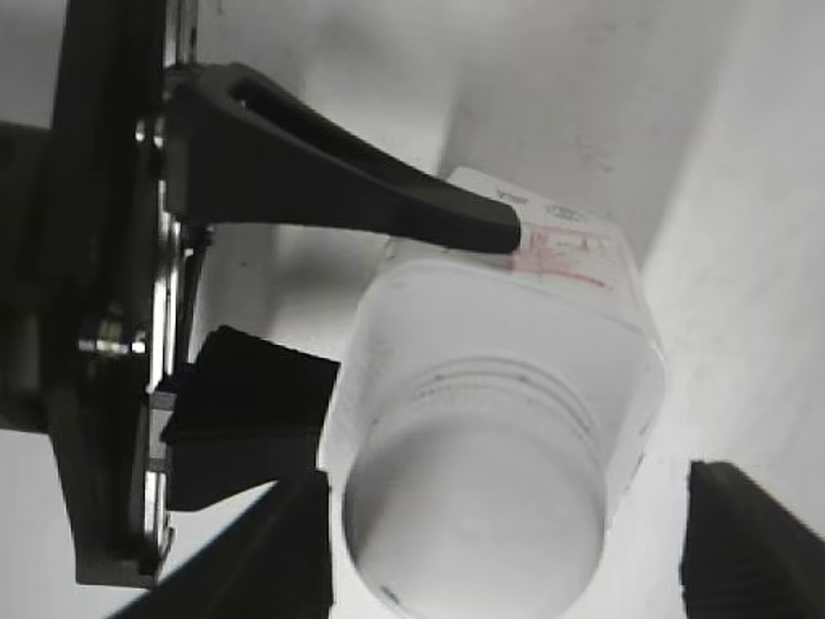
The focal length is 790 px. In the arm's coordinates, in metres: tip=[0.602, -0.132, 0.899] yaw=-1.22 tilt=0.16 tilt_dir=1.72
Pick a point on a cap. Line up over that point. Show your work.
Cap: at (476, 534)
Where the gripper would land: (508, 523)
Error right in the picture ~ -0.004 m
Error up in the picture ~ 0.000 m
Picture right, in the arm's axes = (cos(yaw), sin(yaw)) = (cos(-1.22), sin(-1.22)) = (0.344, -0.939)
Picture up, in the arm's axes = (-sin(yaw), cos(yaw)) = (0.939, 0.344)
Move = error right * picture right + error up * picture up = -0.004 * (0.344, -0.939) + 0.000 * (0.939, 0.344) = (-0.001, 0.004) m
Goal = tip + move = (0.602, -0.132) + (-0.001, 0.004) = (0.601, -0.128) m
Length of the move = sqrt((-0.001)**2 + 0.004**2) = 0.004 m
Lined up before moving (within 0.02 m)? 0.004 < 0.02, so yes
